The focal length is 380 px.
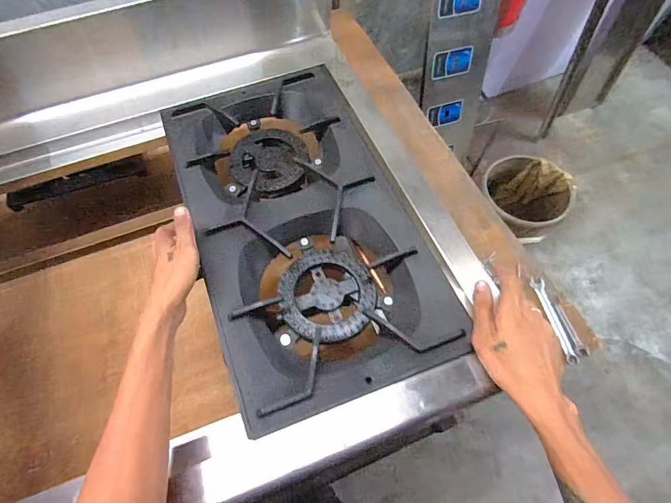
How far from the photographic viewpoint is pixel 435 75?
1.12m

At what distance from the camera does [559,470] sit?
376 millimetres

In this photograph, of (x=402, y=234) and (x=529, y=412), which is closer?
(x=529, y=412)

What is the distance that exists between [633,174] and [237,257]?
1.93 m

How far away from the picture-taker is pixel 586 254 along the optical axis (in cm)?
155.3

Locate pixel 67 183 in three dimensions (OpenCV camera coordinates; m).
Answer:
(-0.625, -0.158, 0.836)

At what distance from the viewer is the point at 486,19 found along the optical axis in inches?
41.12

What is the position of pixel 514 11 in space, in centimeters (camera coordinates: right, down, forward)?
(63.2, -86.1, 141.9)

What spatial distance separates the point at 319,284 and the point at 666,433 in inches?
60.35

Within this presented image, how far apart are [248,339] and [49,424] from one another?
0.50 m

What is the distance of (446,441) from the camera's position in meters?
1.30

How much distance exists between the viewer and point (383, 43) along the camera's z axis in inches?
51.65

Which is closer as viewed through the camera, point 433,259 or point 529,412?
point 529,412

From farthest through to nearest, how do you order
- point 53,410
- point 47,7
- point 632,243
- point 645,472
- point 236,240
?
point 632,243 > point 645,472 > point 47,7 > point 53,410 > point 236,240

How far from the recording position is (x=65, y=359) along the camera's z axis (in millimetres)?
682

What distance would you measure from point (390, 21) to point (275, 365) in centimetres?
120.8

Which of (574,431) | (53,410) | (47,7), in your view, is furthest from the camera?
(47,7)

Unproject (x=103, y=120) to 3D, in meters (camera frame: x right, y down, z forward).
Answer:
(-0.561, -0.315, 0.874)

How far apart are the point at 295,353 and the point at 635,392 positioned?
149.2 centimetres

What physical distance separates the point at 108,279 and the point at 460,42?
107.5 centimetres

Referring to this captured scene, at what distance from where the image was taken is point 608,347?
148.6 cm

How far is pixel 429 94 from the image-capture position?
115.9 cm

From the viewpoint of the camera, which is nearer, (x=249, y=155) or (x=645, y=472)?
(x=249, y=155)
